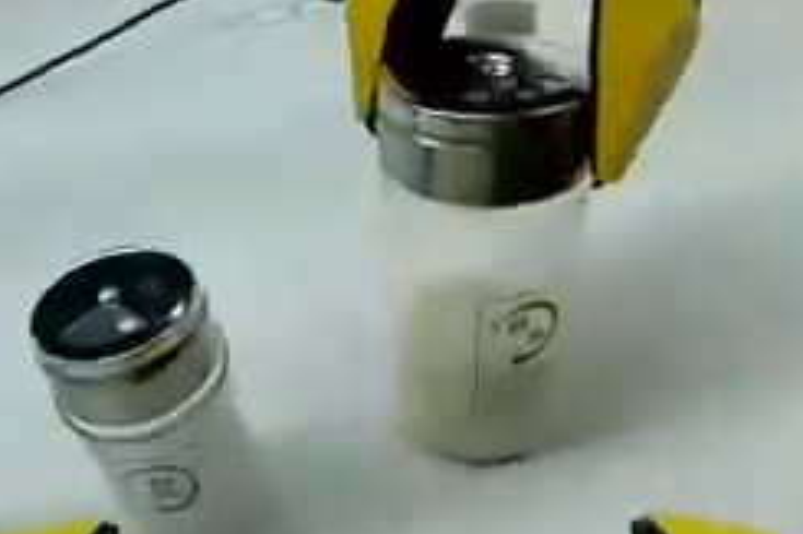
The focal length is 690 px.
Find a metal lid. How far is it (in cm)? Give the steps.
Position in the image: (480, 126)
Endpoints: (378, 121), (585, 121)
Apparent size = 585 - 378 = 207 px
Actual size: about 4.6 cm
Distance from the camera = focal length * actual size / apparent size = 690 * 4.6 / 207 = 15.3 cm
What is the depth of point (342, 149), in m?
0.386
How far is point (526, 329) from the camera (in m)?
0.174
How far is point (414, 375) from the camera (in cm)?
19.4
